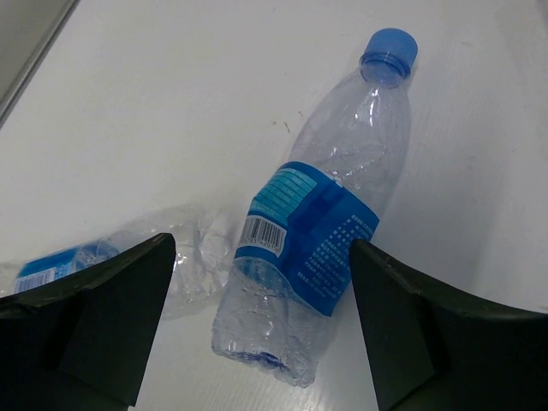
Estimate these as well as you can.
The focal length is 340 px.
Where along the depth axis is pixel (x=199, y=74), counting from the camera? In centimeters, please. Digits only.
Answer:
29.6
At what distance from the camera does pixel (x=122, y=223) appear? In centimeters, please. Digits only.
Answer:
26.8
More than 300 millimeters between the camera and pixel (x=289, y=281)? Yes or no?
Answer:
no
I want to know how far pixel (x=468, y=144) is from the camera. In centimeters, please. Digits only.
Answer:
21.8
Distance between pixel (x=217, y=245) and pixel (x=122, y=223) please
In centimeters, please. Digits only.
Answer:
8.9
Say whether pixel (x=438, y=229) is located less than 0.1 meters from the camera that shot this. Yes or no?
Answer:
no
